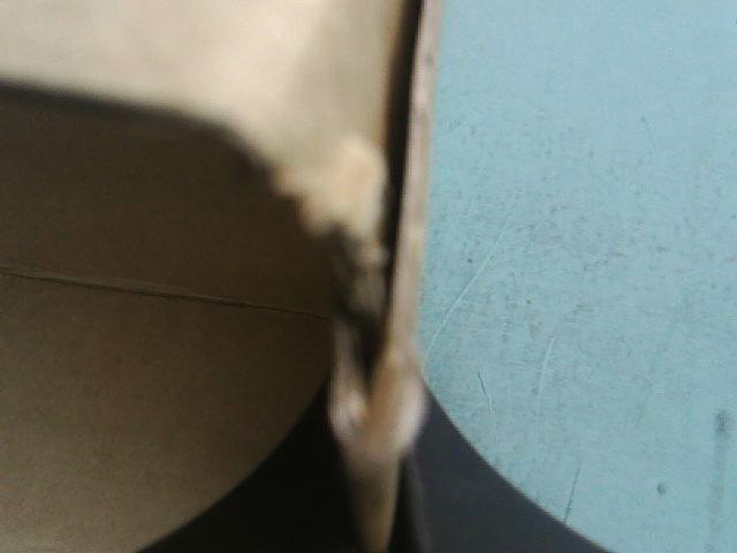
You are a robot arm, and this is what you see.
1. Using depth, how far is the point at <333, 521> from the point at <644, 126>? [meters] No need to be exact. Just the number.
0.28
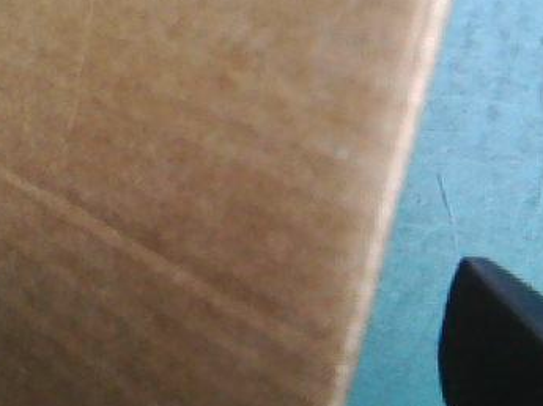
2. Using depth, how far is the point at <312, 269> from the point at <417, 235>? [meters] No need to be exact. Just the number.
0.12
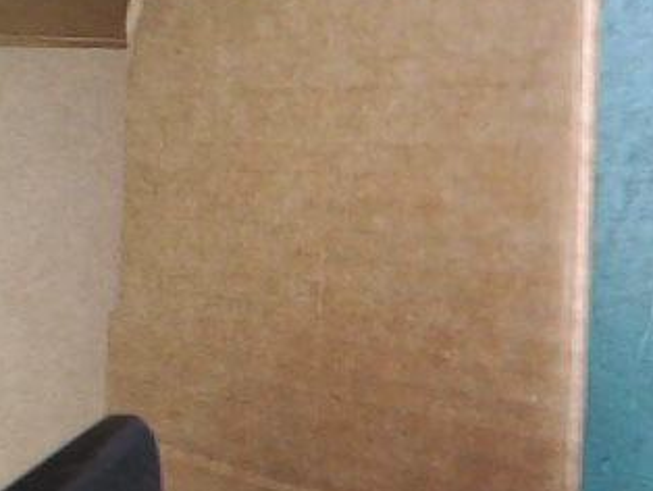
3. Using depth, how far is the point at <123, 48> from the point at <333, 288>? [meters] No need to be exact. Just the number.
0.13
